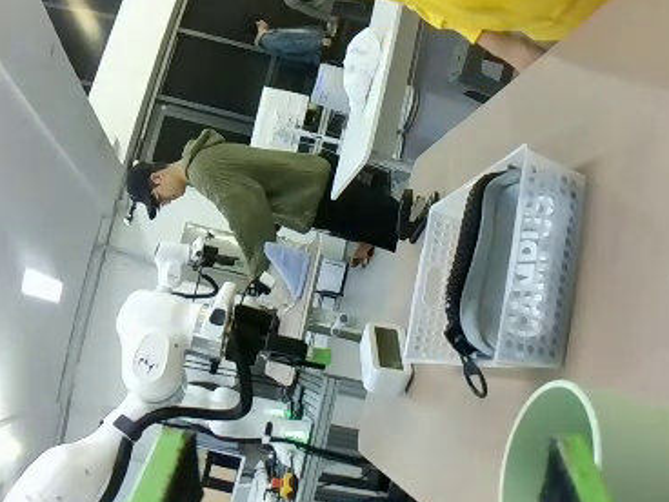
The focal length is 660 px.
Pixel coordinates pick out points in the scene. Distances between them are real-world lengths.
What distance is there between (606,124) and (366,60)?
63.39 inches

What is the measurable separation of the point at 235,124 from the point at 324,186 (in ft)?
12.18

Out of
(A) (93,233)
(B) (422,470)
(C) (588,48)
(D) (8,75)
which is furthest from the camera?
(A) (93,233)

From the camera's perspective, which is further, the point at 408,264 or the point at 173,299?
the point at 408,264

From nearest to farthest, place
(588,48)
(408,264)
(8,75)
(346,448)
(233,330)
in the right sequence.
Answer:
(588,48) → (233,330) → (408,264) → (346,448) → (8,75)

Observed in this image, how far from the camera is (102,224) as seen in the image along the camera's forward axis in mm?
5319

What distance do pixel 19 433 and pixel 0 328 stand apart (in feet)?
3.44

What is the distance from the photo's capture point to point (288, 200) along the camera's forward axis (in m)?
2.48

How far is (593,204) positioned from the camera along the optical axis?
59.2 centimetres

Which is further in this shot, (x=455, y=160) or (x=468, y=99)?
(x=468, y=99)

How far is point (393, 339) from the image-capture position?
3.773 feet

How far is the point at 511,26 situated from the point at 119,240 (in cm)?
489.8

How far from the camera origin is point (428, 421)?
902 millimetres

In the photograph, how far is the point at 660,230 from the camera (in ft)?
1.56

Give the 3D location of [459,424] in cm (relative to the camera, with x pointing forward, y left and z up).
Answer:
(78.8, -15.5, -21.6)

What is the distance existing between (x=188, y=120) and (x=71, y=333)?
221.5 cm

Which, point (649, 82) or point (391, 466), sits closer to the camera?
point (649, 82)

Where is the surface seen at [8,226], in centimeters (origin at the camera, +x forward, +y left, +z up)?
(356.3, 192.8, 14.3)

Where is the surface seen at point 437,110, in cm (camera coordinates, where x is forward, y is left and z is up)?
(330.9, -53.0, 72.5)

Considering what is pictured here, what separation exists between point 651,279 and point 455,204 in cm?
36.3

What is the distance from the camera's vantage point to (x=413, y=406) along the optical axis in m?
0.99

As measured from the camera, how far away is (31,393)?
442.0 cm

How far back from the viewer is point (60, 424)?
201.09 inches
